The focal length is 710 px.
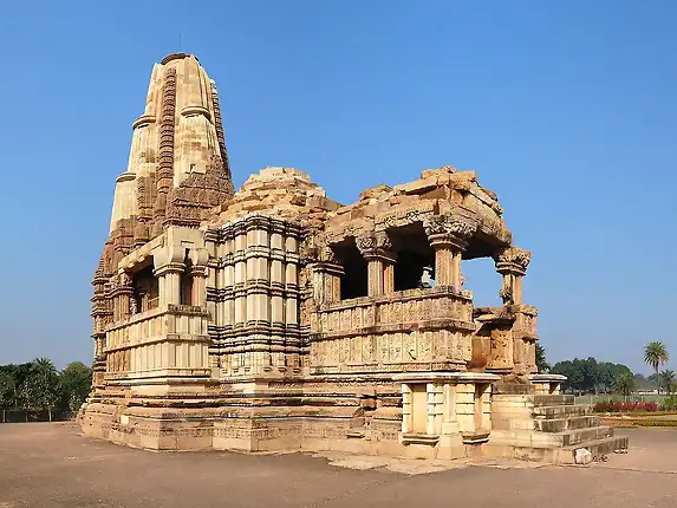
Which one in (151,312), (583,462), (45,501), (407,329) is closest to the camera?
(45,501)

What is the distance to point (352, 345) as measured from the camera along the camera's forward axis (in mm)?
17929

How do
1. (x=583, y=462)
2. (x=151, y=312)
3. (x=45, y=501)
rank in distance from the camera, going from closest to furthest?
1. (x=45, y=501)
2. (x=583, y=462)
3. (x=151, y=312)

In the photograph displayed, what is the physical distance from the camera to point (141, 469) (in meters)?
14.4

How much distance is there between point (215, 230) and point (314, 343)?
437cm

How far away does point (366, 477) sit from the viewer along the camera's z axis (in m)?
12.6

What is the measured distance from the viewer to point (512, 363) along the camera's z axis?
18.5m

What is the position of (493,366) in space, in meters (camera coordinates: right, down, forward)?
(4.06, 2.96, 18.66)

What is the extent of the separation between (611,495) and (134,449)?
1253cm

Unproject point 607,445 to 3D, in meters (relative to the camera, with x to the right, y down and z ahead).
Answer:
(6.01, 4.29, 15.87)

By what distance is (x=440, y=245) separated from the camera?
16416mm

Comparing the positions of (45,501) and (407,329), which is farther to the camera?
(407,329)

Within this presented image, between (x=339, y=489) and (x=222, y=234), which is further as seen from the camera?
(x=222, y=234)

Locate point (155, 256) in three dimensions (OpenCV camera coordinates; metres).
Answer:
(-5.32, 0.09, 20.65)

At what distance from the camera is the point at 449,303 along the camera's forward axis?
52.4 ft

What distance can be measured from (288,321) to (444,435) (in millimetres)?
6314

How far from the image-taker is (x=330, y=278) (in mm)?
19659

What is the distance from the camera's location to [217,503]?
34.3 ft

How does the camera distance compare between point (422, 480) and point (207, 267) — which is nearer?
point (422, 480)

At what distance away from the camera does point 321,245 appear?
19766mm

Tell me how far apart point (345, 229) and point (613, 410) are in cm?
2309

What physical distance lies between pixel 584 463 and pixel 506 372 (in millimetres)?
4831

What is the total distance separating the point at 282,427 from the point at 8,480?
6464mm
